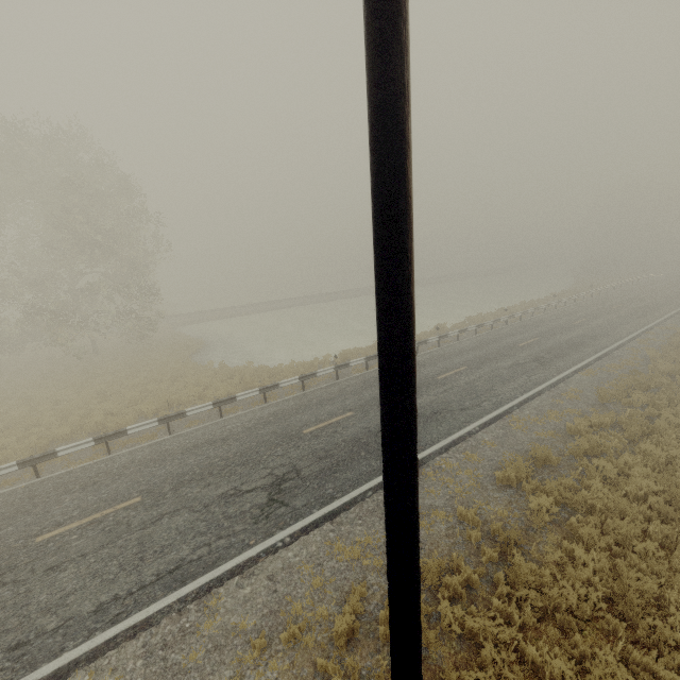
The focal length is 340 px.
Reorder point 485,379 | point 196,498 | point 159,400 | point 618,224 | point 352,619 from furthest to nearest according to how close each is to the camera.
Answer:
point 618,224, point 159,400, point 485,379, point 196,498, point 352,619

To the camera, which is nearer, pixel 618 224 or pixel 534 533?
pixel 534 533

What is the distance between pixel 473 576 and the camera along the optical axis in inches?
252

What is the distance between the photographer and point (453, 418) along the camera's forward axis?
12.5m

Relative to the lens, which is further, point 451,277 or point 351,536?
point 451,277

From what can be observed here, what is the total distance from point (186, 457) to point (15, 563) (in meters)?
4.42

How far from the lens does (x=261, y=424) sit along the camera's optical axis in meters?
13.2

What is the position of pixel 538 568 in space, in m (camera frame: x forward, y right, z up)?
(6.89, 4.02, -4.64)

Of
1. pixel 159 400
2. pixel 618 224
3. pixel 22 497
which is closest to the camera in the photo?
pixel 22 497

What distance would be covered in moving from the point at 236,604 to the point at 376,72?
833 cm

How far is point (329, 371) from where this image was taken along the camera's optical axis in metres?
17.0

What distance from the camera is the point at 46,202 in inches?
870

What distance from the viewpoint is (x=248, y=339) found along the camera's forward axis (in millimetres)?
31047

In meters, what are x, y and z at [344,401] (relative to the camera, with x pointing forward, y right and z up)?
(14.62, 0.21, -2.63)

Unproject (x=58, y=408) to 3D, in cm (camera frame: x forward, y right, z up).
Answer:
(1722, -1423, -347)

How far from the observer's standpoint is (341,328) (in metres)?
33.3

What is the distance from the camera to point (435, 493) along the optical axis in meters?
9.02

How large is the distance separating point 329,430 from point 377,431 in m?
1.71

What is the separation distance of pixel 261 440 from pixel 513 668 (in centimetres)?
877

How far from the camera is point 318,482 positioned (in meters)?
9.53

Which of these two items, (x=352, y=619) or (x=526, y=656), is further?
(x=352, y=619)

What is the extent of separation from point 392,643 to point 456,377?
14.3 m
